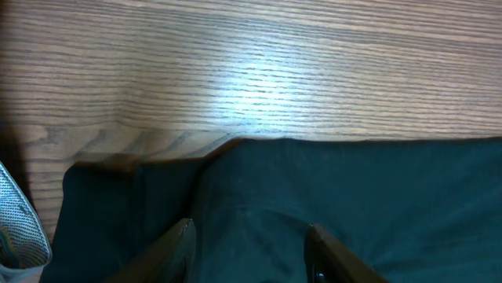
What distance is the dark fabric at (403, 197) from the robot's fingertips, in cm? 20.8 cm
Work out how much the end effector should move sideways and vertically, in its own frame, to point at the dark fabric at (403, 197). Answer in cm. 14.5 cm to the right, then 8.2 cm down
